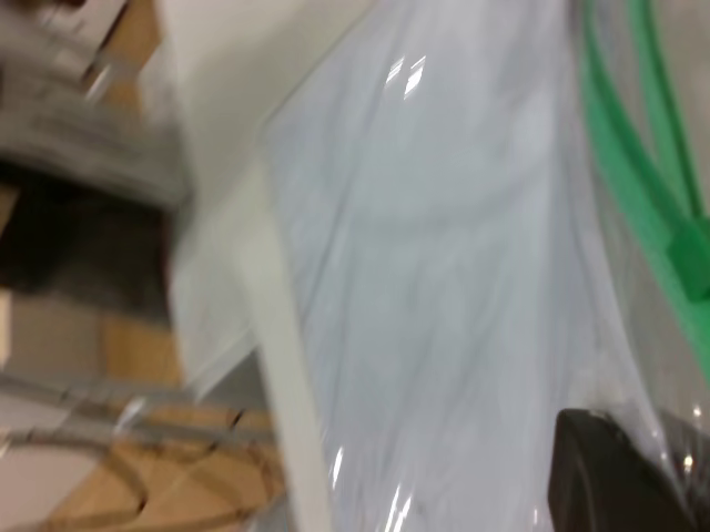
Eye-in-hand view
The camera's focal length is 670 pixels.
Question: Work out whether point (310, 444) or point (148, 479) is the more distant one.
[a] point (148, 479) [b] point (310, 444)
Answer: [a] point (148, 479)

Question: Which is nearer in depth, point (234, 256) or point (41, 381)?
[a] point (41, 381) [b] point (234, 256)
Answer: [b] point (234, 256)

Question: Based on this photo, what's the distance between point (91, 410) and point (310, 444)?
[a] 107.5 centimetres [b] 63.8 centimetres
Answer: [b] 63.8 centimetres

